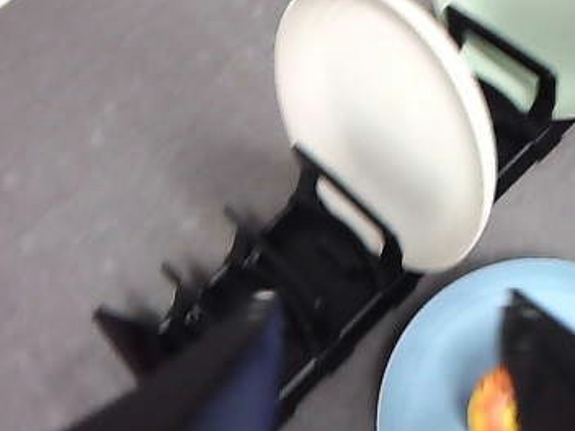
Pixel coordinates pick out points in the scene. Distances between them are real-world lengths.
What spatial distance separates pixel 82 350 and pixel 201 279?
0.102 meters

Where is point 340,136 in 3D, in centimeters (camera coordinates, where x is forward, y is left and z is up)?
(54.4, -3.9, 5.8)

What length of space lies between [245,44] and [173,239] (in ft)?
0.644

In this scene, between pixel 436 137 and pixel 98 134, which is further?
pixel 98 134

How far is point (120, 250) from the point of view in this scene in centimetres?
63.2

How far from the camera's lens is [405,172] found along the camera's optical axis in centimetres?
49.9

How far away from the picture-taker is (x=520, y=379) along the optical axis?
4.50 inches

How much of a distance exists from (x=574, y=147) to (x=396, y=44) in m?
0.181

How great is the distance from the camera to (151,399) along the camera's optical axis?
3.79 inches

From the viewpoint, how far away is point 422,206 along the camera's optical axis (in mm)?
494

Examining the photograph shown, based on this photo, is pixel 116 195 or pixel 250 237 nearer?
pixel 250 237

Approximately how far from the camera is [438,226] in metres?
0.482

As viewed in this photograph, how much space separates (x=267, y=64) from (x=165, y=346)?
26.9 centimetres

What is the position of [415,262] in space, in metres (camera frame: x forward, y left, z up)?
(0.504, -0.087, -0.032)

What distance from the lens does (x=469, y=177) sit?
1.430 feet

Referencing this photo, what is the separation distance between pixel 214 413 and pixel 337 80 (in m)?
0.443

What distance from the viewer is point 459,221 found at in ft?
1.499

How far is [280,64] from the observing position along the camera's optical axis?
1.753 ft

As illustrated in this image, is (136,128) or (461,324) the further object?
(136,128)

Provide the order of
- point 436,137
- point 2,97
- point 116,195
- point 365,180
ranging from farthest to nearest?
point 2,97, point 116,195, point 365,180, point 436,137

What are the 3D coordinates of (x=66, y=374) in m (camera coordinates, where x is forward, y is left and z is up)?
(0.596, 0.163, -0.118)

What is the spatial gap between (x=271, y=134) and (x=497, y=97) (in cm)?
19.7

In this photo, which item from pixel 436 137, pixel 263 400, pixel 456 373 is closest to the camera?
pixel 263 400
